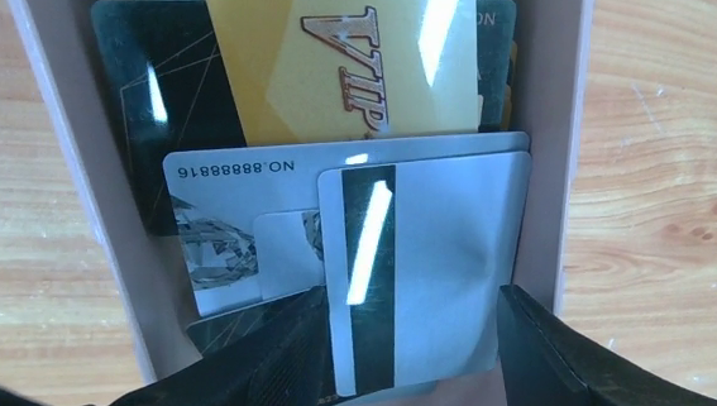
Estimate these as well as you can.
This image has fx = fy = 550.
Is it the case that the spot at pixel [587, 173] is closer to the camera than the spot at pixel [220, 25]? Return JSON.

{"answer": false}

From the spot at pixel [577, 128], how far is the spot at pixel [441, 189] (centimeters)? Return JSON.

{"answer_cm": 3.6}

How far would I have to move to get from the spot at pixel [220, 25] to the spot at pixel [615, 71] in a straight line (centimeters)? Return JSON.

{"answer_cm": 11.3}

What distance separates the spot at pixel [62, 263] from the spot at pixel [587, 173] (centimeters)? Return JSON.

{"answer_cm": 15.6}

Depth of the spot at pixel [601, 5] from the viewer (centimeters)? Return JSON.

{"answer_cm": 14.9}

